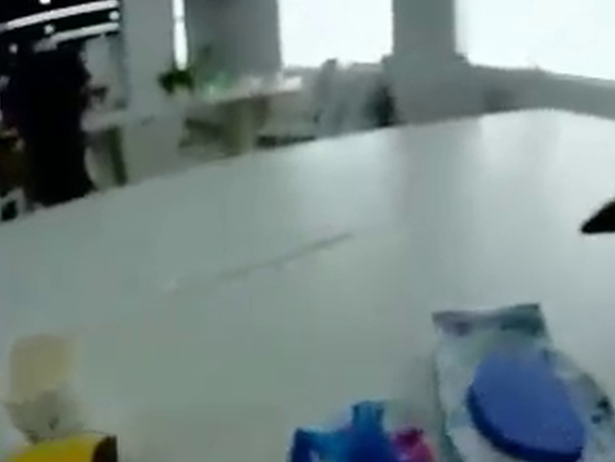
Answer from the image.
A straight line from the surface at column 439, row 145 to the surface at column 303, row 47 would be 3.5 metres long.
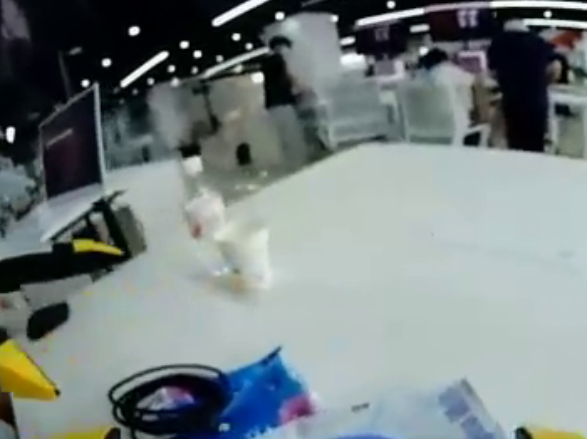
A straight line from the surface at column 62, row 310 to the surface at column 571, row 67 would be 5.7 metres long.
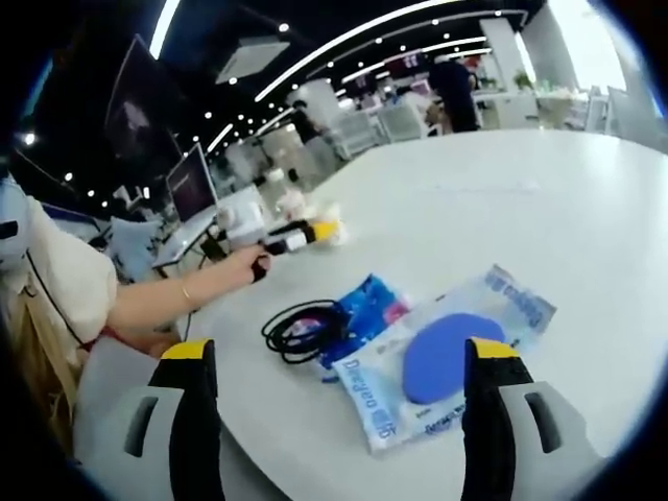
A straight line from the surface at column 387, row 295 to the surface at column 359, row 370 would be 0.1 metres long.
